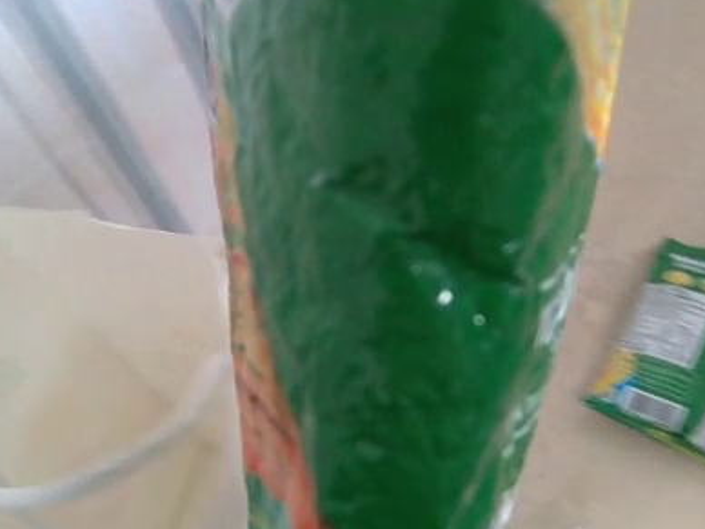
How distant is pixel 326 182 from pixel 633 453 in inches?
17.67

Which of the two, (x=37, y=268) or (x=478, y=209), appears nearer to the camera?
(x=478, y=209)

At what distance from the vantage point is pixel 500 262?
55 millimetres

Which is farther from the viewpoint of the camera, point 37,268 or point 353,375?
point 37,268

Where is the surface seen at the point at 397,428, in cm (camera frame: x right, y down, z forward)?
(0.3, 1.3, 5.5)

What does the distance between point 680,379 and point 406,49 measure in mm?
445

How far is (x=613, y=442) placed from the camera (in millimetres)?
452

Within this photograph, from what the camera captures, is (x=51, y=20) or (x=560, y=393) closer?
(x=51, y=20)

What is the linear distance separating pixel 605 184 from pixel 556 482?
25.6 centimetres

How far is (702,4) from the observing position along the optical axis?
687mm

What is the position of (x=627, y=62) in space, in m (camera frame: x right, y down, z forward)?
(0.255, -0.186, 0.658)

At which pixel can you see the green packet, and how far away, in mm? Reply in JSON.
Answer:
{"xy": [400, 317], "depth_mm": 54}

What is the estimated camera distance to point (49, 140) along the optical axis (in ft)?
1.52

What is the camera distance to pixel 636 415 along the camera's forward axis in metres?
0.44

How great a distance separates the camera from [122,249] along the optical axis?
28.8 centimetres

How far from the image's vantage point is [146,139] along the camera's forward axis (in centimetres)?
51.2

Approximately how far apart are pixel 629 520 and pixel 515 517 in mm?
68

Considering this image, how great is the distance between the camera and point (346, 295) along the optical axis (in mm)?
55
